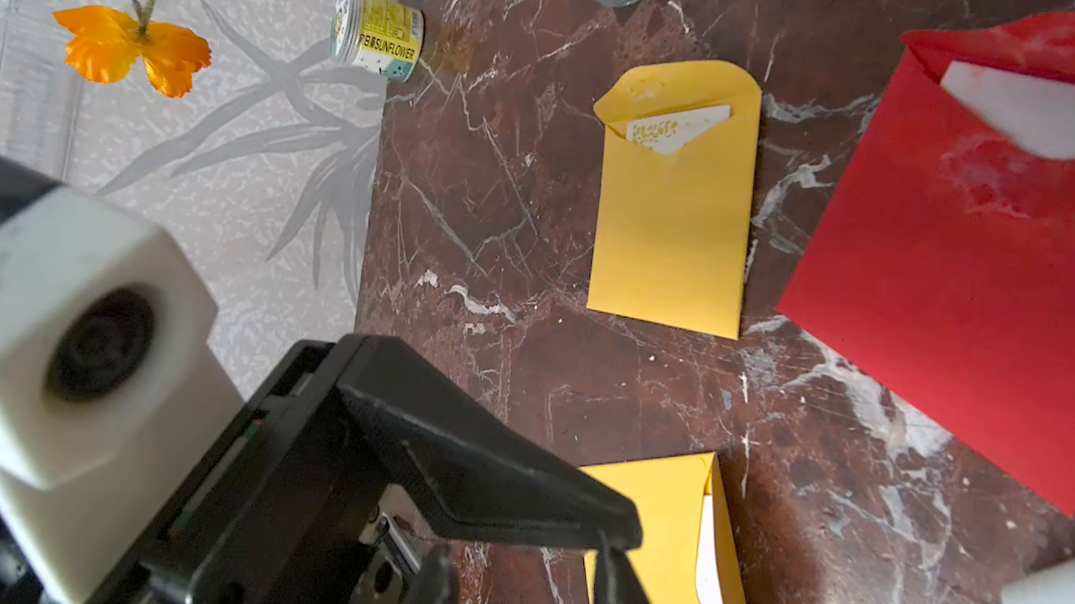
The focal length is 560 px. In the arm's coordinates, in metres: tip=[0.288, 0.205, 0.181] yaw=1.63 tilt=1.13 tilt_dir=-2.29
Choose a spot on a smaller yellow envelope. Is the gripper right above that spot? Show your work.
Smaller yellow envelope: at (674, 212)
Going straight down, the gripper lands at: (962, 481)
Offset right in the image ≈ -0.112 m
Offset up in the image ≈ 0.115 m
Image right, in the arm's axes = (cos(yaw), sin(yaw)) = (cos(1.63), sin(1.63)) = (-0.059, 0.998)
Image up, in the arm's axes = (-sin(yaw), cos(yaw)) = (-0.998, -0.059)
Move = offset right × image right + offset up × image up = -0.112 × (-0.059, 0.998) + 0.115 × (-0.998, -0.059) = (-0.108, -0.119) m
New position = tip + move = (0.288, 0.205) + (-0.108, -0.119) = (0.180, 0.086) m
Distance to move = √((-0.108)² + (-0.119)²) = 0.161 m
Lined up (within 0.02 m)? 0.161 ≥ 0.02, so no
